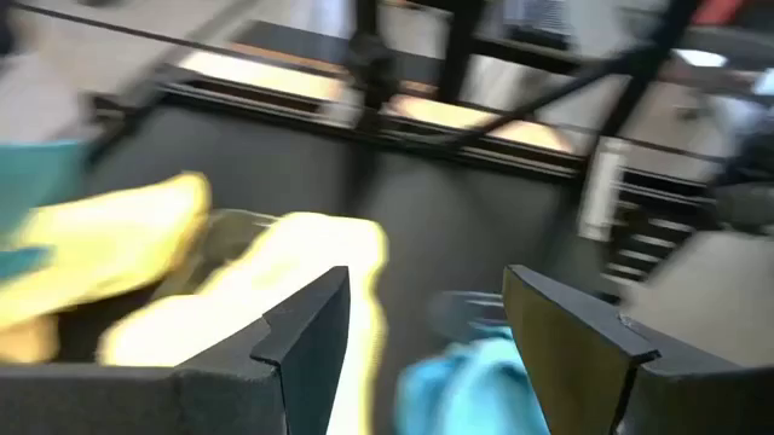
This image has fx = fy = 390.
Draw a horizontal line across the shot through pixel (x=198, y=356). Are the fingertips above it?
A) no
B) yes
B)
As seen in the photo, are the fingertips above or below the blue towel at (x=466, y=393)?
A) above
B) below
A)
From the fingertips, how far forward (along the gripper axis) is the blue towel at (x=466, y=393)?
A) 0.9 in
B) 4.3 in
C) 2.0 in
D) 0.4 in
B)
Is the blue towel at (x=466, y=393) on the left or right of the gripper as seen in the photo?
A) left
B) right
B)
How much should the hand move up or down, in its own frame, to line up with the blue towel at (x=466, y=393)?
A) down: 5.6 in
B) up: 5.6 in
A)
